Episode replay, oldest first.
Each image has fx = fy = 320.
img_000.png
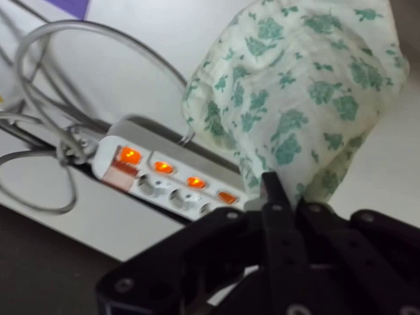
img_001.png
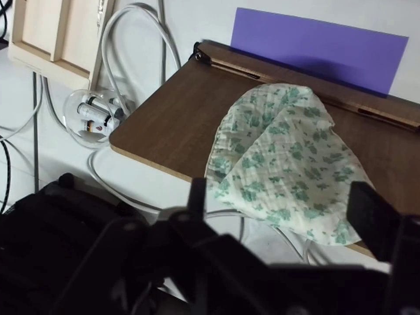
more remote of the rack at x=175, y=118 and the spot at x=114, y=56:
the spot at x=114, y=56
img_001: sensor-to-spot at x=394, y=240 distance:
12.4 centimeters
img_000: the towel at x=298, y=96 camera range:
16.2 centimeters
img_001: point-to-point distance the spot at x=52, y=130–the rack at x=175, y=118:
46.3 centimeters
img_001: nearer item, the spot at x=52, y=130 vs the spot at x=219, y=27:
the spot at x=219, y=27
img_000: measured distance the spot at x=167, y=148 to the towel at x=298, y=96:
24.3 centimeters
